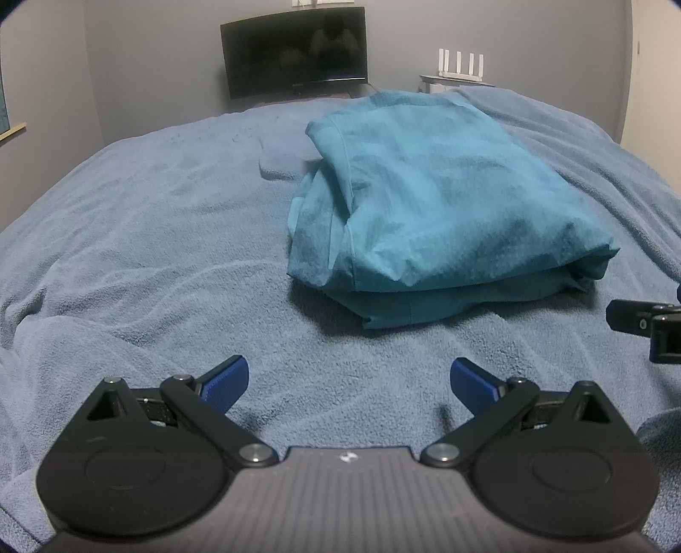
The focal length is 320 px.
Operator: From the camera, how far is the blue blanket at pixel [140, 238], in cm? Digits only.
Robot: 33.8
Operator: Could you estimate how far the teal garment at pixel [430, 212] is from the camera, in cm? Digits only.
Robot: 26.3
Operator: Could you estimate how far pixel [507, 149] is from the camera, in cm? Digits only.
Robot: 31.5
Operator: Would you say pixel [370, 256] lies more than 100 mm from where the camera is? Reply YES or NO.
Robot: YES
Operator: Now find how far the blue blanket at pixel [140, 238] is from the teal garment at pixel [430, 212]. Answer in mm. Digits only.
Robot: 342
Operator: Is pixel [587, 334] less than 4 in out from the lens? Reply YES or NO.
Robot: NO
